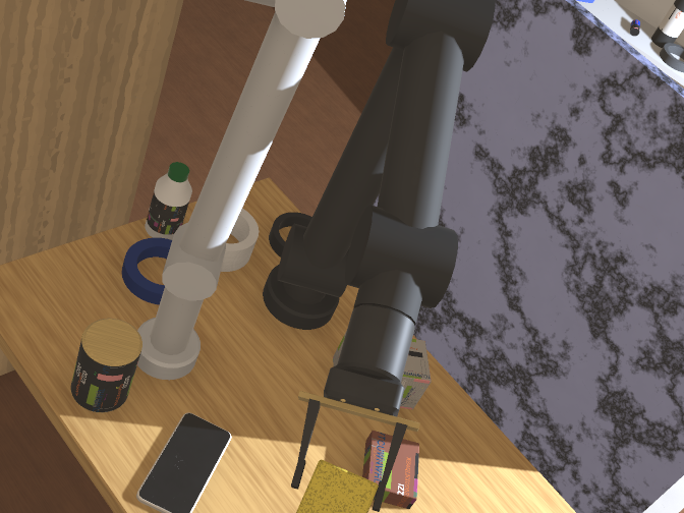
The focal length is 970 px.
Q: how far away is the box at (402, 470) from the camera in this shot
Answer in centimetres.
A: That's 131 centimeters.
Q: am i right that the phone at (184, 465) is further from camera than the bottle at (169, 202)
A: No.
Q: what is distance between the box at (402, 470) and the bottle at (169, 202)
Answer in centimetres.
A: Approximately 52 centimeters.
Q: Pixel (120, 309) — depth in centimetres?
A: That's 138 centimeters.
